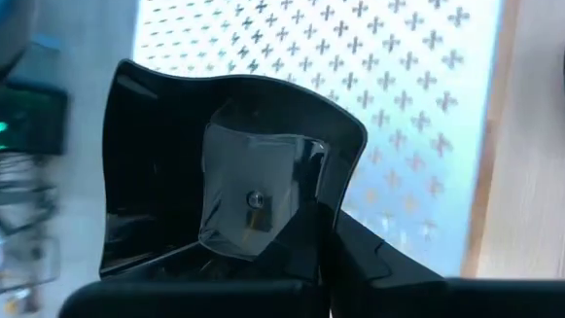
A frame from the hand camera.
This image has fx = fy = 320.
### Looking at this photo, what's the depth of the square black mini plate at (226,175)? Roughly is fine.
roughly 15 cm

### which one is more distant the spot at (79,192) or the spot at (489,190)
the spot at (79,192)

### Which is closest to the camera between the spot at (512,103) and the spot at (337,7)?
the spot at (337,7)

